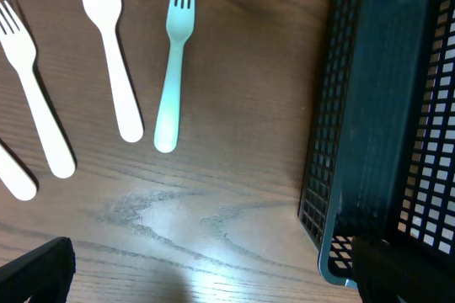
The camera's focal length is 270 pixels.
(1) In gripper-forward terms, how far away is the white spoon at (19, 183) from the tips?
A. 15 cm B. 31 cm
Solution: A.
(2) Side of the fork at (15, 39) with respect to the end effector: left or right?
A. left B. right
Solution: A.
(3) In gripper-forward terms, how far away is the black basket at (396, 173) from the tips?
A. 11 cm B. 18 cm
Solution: B.
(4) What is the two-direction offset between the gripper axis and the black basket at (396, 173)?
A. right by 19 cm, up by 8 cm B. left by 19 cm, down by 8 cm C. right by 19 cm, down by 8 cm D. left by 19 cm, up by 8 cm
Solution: C.
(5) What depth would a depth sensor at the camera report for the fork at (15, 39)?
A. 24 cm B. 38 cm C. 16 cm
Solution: A.
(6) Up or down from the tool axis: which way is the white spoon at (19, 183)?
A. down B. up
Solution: A.
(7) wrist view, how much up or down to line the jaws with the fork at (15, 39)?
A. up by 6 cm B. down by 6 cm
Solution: A.
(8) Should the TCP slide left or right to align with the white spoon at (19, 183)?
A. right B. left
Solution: B.
